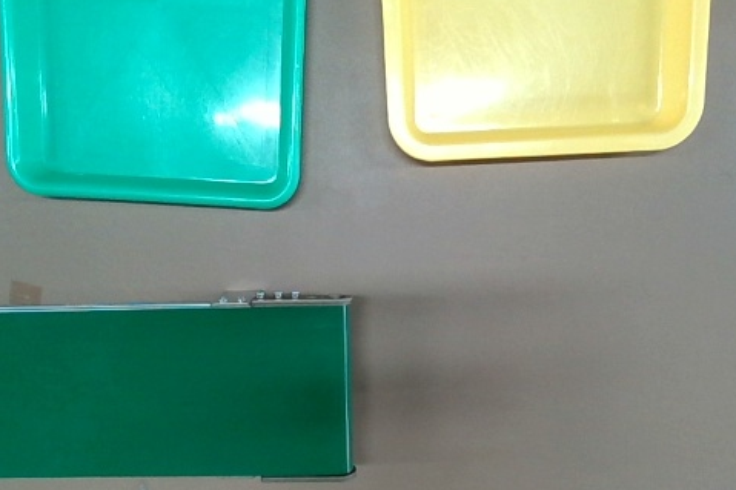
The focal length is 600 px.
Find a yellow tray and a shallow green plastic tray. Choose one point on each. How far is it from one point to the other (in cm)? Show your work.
Yellow tray: at (535, 45), depth ≈ 51.1 cm
Shallow green plastic tray: at (152, 51), depth ≈ 51.5 cm
Offset across the image ≈ 33.2 cm
Depth offset = 51.5 − 51.1 = 0.4 cm
Straight-line distance = √(offset across the image² + depth offset²) = √(33.2² + 0.4²) = 33.2 cm
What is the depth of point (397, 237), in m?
0.545
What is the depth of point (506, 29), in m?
0.509
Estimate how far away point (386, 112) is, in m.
0.524
